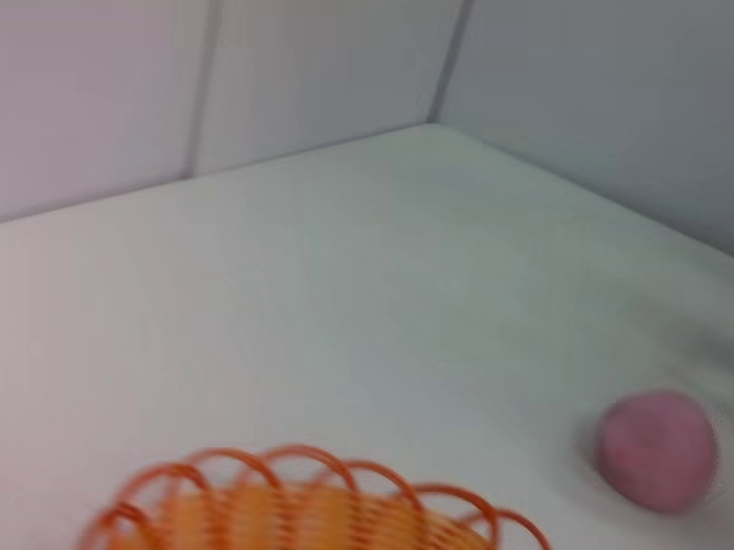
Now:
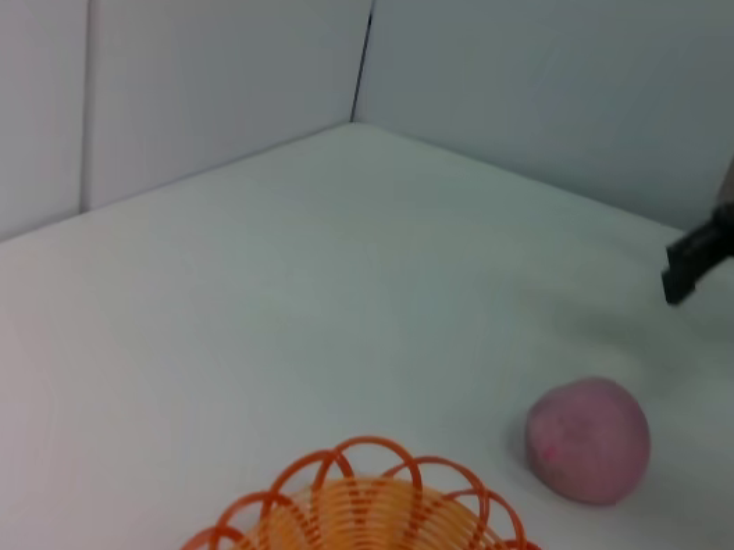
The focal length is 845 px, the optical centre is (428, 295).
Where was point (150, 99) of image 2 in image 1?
[262, 78]
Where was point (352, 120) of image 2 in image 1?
[431, 120]
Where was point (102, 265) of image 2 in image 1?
[204, 229]
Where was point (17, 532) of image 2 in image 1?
[134, 461]
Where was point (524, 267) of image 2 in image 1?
[592, 281]
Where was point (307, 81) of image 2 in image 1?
[399, 78]
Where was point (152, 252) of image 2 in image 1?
[249, 222]
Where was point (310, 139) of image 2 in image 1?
[393, 134]
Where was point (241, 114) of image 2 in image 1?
[336, 102]
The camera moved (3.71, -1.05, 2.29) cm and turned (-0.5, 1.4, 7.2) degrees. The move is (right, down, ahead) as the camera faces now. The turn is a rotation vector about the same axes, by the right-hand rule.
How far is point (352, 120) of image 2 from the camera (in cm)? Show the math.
In image 1: (431, 120)
Lens distortion: small
Without the rotation = (431, 120) rotated by (0.5, -1.4, -7.2) degrees = (388, 115)
Disparity in x = 388 - 352 = 36 px
Pixels from centre = 388 - 428 = -40 px
Depth = (focal length · move right - pixels from centre · move ahead) / disparity = (845 · 3.71 - (-40) · 2.29) / 36 = (3134.95 - (-91.6)) / 36 = 3226.55 / 36 = 89.6 cm
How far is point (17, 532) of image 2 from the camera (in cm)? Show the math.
In image 1: (134, 461)
Lens distortion: small
Without the rotation = (134, 461) rotated by (0.5, -1.4, -7.2) degrees = (134, 492)
Disparity in x = 134 - 17 = 117 px
Pixels from centre = 134 - 428 = -294 px
Depth = (focal length · move right - pixels from centre · move ahead) / disparity = (845 · 3.71 - (-294) · 2.29) / 117 = (3134.95 - (-673.26)) / 117 = 3808.21 / 117 = 32.5 cm
